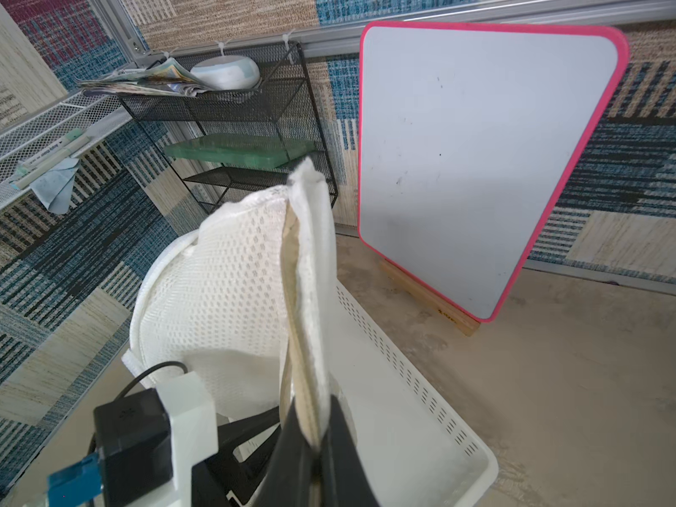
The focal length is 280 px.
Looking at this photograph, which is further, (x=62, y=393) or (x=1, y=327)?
(x=62, y=393)

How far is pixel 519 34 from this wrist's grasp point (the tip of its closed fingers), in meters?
0.338

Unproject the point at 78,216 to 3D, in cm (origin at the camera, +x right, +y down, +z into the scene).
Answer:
(-52.8, -7.0, 53.5)

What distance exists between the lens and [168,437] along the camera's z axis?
0.153m

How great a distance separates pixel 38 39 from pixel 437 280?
0.775 meters

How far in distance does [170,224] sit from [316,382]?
0.795m

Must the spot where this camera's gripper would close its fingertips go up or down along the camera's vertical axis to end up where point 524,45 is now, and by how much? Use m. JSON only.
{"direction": "up", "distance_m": 0.226}

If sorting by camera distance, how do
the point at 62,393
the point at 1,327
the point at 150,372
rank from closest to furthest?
the point at 150,372
the point at 1,327
the point at 62,393

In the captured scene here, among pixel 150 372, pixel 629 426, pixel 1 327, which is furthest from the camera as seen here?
pixel 1 327

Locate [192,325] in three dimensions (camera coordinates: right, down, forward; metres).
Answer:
(-0.098, 0.045, 0.185)

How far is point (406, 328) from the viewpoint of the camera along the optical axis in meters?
0.532

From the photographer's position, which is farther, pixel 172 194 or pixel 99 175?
pixel 172 194

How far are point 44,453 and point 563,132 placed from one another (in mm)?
907

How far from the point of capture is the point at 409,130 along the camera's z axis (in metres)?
0.397

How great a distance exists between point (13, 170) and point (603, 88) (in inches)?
28.94

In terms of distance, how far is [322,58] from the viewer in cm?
46.4

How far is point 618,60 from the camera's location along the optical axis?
9.32 inches

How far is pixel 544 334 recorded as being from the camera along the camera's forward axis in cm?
49.2

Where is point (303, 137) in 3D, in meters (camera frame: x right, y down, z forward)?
(-0.070, -0.214, 0.555)

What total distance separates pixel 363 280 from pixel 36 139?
24.36 inches

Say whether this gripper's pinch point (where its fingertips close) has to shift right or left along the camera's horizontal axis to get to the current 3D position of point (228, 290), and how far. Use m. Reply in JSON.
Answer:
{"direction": "left", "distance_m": 0.059}

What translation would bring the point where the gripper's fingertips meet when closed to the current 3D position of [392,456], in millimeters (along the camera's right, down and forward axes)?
(83, 222, 323)

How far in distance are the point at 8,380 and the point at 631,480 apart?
97.3 cm

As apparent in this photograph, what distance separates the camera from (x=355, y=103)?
501 millimetres

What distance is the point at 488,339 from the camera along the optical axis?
0.500 metres

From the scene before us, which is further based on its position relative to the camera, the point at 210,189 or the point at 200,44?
the point at 210,189

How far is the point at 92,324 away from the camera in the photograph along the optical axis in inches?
23.44
